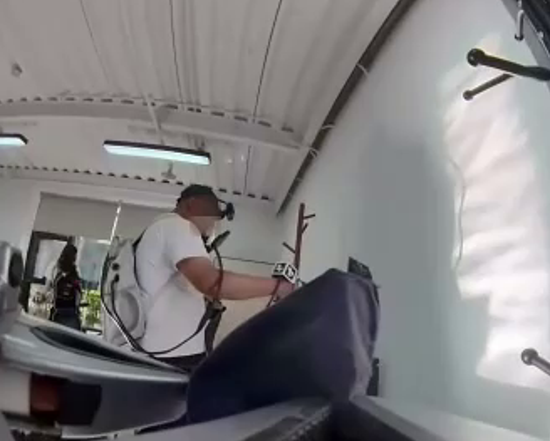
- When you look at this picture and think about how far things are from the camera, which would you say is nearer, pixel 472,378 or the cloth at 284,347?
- the cloth at 284,347
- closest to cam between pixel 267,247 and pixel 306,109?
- pixel 306,109
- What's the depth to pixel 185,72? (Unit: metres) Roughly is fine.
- 2.13 m
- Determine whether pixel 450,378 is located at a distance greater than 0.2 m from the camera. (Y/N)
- Y
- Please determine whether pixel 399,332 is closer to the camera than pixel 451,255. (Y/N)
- N
